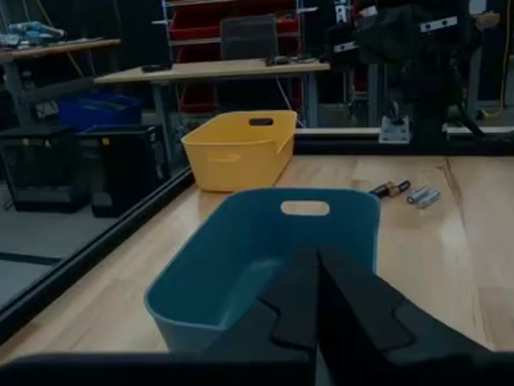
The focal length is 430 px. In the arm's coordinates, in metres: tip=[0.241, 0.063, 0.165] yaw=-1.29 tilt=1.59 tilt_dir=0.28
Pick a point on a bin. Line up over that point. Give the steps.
Bin: at (247, 265)
Going straight down, the gripper lands: below the picture
Error right in the picture ≈ -0.049 m
Error up in the picture ≈ 0.282 m
Picture right, in the arm's axes = (cos(yaw), sin(yaw)) = (cos(-1.29), sin(-1.29)) = (0.277, -0.961)
Picture up, in the arm's axes = (-sin(yaw), cos(yaw)) = (0.961, 0.277)
Move = error right · picture right + error up · picture up = -0.049 · (0.277, -0.961) + 0.282 · (0.961, 0.277) = (0.257, 0.125) m
New position = tip + move = (0.241, 0.063) + (0.257, 0.125) = (0.498, 0.188) m
Distance to move = √(0.257² + 0.125²) = 0.286 m
Lined up to begin with (within 0.02 m)? 0.286 ≥ 0.02, so no
